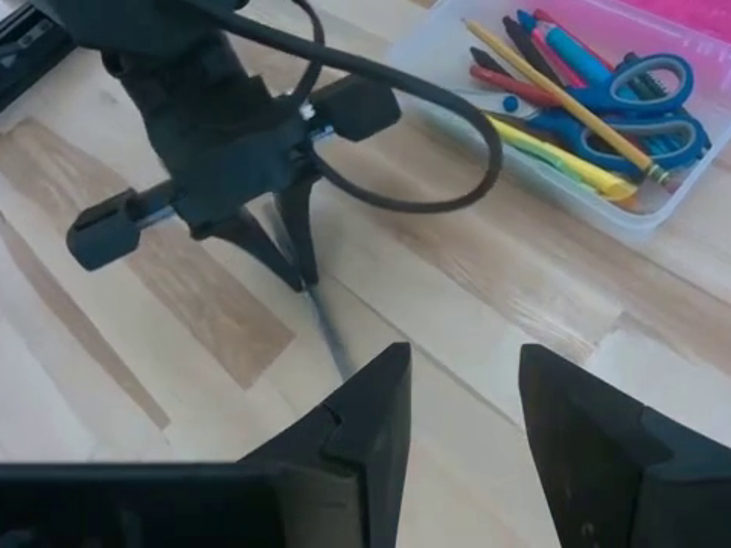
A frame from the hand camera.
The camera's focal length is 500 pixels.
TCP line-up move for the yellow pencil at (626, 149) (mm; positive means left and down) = -109, -24
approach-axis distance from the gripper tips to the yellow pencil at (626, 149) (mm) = 198
